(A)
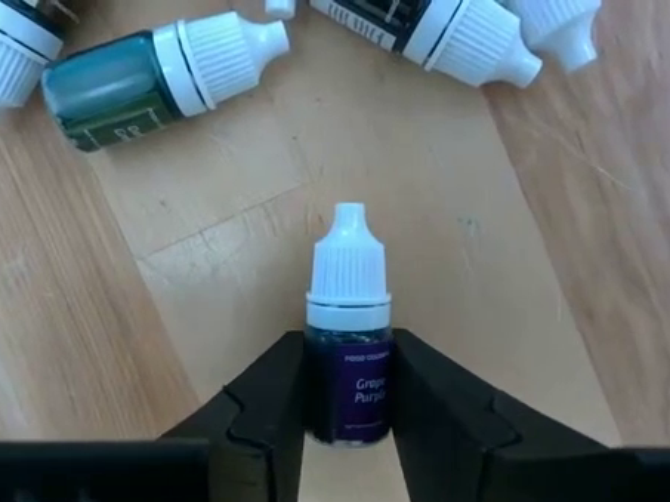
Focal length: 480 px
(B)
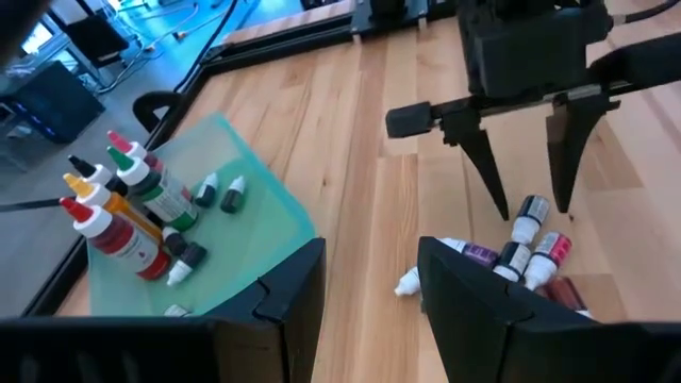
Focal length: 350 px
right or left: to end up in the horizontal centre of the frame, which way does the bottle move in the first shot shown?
right
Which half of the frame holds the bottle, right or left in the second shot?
left
